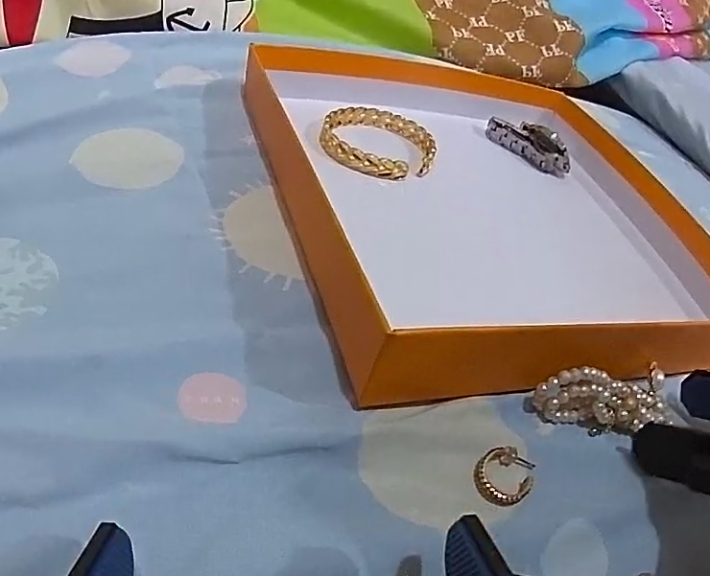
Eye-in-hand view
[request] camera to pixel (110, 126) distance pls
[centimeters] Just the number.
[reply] 25.0
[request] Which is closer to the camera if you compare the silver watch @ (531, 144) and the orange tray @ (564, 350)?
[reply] orange tray
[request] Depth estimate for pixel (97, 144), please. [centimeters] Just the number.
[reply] 23.7
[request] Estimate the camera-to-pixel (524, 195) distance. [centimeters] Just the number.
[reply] 29.6
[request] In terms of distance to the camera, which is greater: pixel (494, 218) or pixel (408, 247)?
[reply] pixel (494, 218)
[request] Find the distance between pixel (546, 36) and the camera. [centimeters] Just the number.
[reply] 46.1
